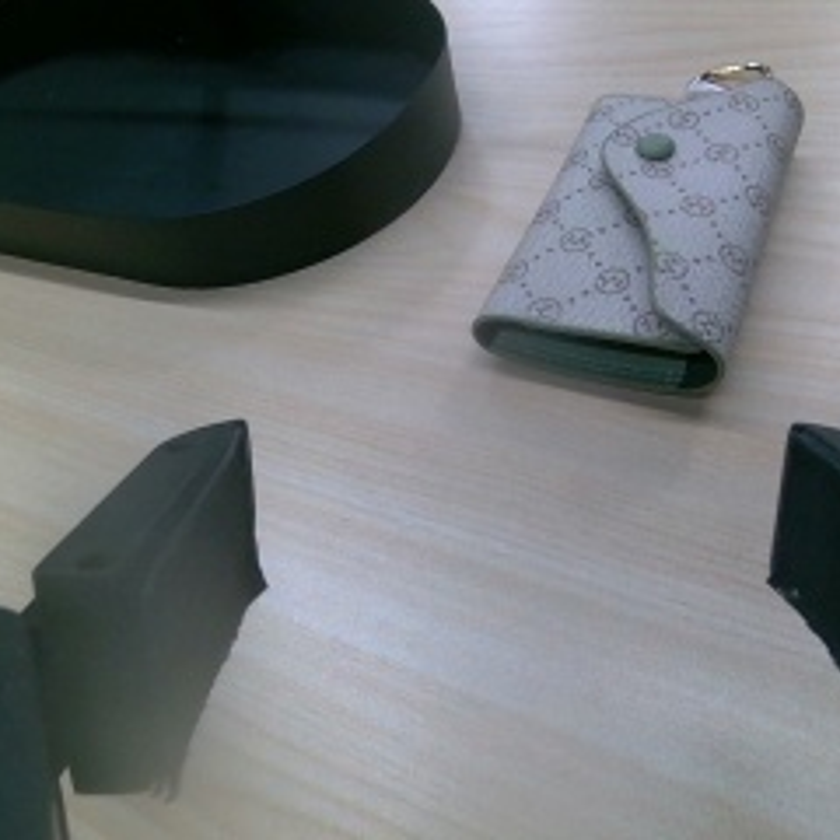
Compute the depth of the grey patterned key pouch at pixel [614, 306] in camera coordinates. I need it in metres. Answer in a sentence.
From the viewpoint of this photo, the grey patterned key pouch at pixel [614, 306] is 0.185 m away.

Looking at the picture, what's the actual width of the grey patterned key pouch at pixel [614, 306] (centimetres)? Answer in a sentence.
The estimated width of the grey patterned key pouch at pixel [614, 306] is 6.0 cm.

